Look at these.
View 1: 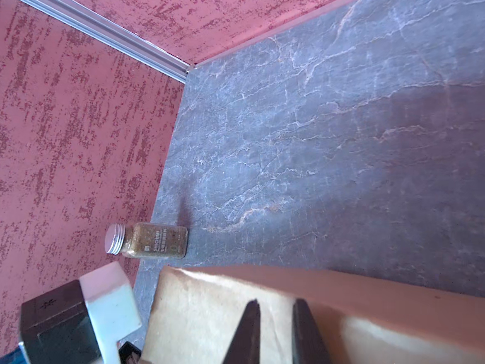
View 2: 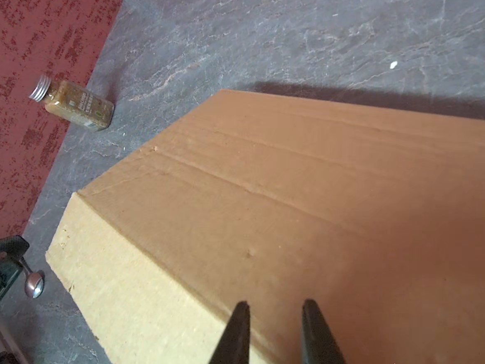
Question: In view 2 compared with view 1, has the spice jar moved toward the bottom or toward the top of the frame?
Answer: toward the top

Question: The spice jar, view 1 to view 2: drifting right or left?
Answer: left

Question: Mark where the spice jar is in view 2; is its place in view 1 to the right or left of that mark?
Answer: right

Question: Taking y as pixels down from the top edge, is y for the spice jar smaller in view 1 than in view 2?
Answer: no

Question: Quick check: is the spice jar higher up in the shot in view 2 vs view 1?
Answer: yes

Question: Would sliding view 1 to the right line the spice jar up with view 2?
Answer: no

